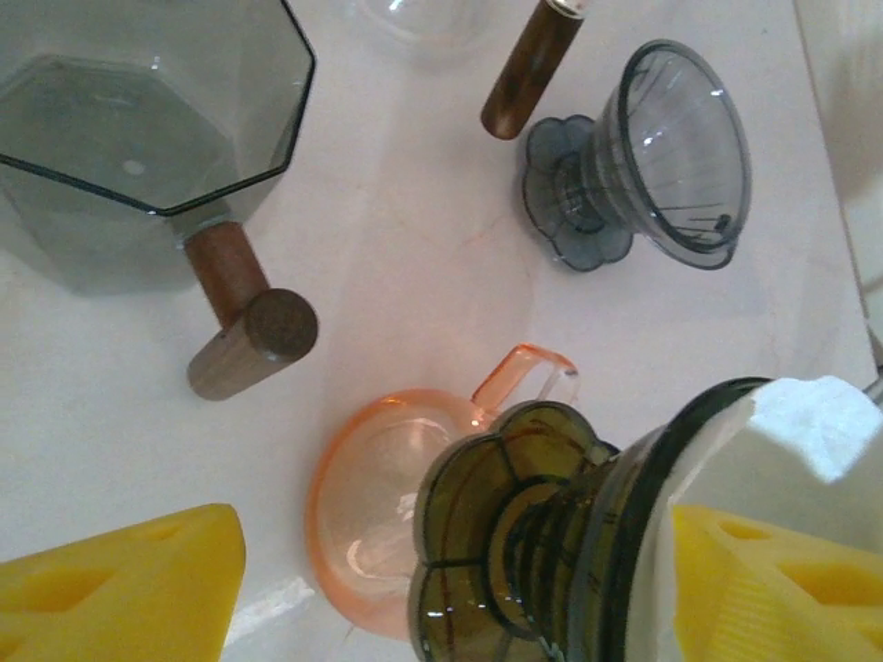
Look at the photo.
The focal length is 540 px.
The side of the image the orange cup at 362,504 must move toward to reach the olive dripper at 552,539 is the right.
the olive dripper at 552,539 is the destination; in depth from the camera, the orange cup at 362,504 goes closer
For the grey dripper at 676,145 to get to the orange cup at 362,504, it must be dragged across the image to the left.
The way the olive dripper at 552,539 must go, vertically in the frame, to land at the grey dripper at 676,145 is up.
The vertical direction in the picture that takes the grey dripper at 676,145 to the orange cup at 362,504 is down.
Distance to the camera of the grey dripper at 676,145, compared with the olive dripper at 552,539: farther.
